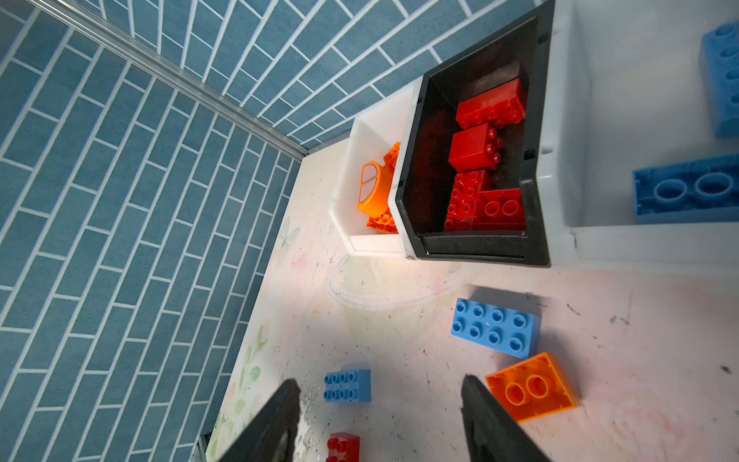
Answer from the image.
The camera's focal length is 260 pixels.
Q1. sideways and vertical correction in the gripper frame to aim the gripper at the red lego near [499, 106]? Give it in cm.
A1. Right by 12.3 centimetres, up by 8.3 centimetres

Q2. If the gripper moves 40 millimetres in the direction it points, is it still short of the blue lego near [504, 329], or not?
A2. Yep

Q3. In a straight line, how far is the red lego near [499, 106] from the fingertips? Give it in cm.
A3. Roughly 27.0 centimetres

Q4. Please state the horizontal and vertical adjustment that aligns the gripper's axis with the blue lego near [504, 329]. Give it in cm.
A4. Right by 10.2 centimetres, down by 6.3 centimetres

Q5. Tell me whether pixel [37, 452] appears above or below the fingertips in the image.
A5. Below

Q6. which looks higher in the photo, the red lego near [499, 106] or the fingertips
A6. The red lego near [499, 106]

